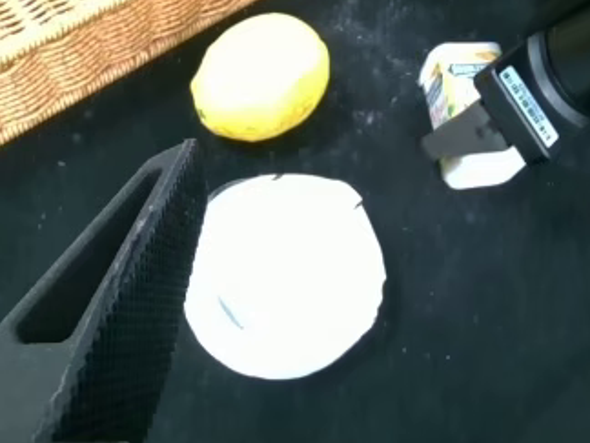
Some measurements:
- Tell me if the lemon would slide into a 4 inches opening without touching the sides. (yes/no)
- Yes
